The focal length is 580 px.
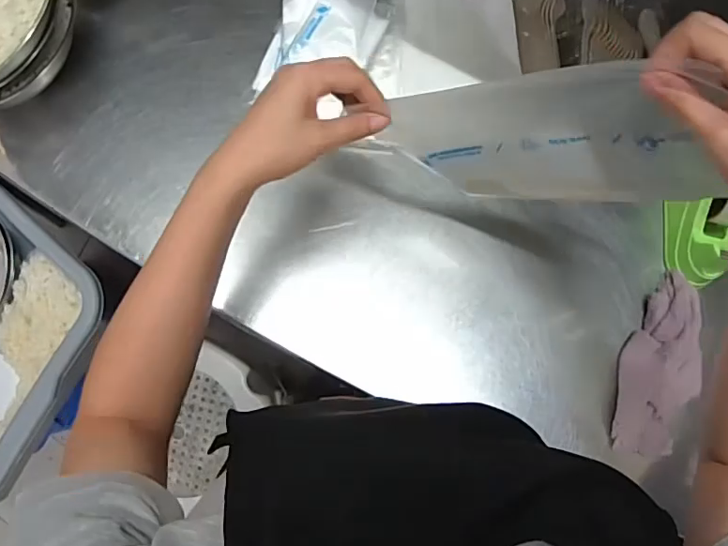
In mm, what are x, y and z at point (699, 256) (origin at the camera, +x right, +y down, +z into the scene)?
(334, -14, 507)

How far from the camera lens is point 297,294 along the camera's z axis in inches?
20.87

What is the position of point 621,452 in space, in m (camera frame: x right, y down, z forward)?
(0.247, 0.176, 0.501)

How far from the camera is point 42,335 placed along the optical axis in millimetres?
646

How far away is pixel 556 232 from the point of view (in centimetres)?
55.2

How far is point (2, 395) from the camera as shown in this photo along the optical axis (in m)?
0.631

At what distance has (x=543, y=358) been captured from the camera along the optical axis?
0.519 meters

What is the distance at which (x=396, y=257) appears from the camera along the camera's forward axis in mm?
534

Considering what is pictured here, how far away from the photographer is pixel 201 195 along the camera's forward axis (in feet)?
1.161

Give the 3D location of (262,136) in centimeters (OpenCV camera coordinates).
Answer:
(-6.4, -8.5, 35.2)

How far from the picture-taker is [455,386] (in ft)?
1.679

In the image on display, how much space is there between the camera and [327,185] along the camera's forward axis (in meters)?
0.550
